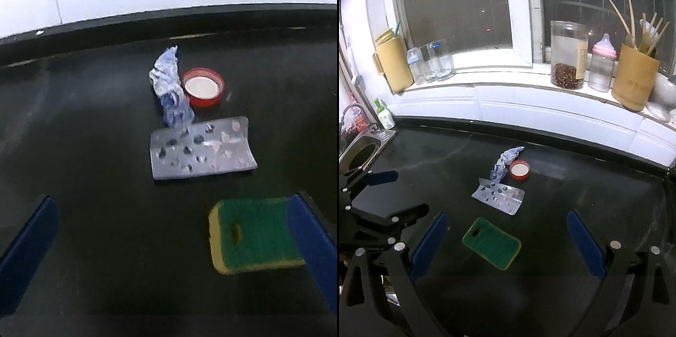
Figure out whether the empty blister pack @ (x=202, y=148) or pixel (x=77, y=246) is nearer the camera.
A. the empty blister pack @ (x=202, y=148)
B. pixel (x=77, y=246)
B. pixel (x=77, y=246)
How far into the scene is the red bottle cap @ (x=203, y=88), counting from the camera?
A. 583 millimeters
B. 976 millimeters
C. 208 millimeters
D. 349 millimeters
D. 349 millimeters
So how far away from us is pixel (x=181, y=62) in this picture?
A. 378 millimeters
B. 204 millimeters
A. 378 millimeters
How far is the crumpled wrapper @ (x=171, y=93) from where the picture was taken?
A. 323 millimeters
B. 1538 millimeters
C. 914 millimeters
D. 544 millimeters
A. 323 millimeters
